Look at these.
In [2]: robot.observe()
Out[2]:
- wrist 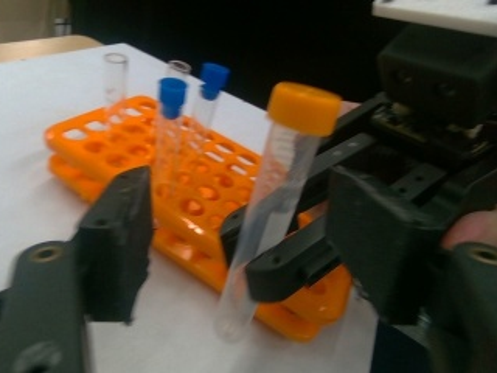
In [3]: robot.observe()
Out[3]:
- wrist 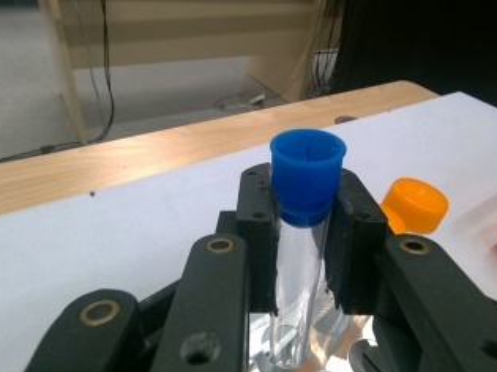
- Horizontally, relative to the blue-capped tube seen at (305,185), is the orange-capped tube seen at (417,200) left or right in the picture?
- Right
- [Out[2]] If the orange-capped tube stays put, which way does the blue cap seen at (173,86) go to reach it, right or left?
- Right
